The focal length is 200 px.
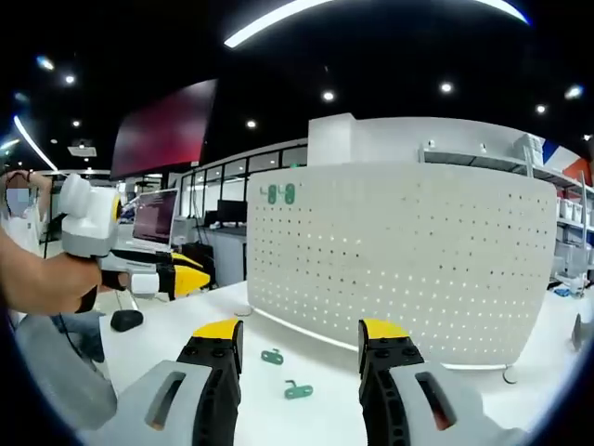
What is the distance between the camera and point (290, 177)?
415mm

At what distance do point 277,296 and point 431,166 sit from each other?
1.397 feet

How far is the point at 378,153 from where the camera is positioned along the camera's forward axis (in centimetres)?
253.6

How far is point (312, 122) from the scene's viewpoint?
2.802 meters

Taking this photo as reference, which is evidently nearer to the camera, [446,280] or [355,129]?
[446,280]

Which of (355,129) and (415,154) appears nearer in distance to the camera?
(415,154)

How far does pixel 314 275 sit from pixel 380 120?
9.729 feet

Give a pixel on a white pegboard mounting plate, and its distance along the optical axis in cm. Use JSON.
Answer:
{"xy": [408, 260], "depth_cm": 28.9}

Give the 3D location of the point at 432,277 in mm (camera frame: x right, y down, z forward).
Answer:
(219, 79, 264)

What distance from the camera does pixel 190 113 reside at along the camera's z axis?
522 millimetres

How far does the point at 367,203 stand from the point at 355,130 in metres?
2.825

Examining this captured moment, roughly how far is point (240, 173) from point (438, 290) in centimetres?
485.1

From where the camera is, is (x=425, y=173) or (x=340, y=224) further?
(x=340, y=224)

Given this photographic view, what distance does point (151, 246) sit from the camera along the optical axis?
630 mm

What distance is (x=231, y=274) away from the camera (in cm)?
231.7

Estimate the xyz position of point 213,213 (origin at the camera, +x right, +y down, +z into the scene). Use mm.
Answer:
(-1306, -250, 2749)

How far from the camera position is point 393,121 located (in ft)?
7.736

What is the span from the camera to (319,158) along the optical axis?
2.752 m
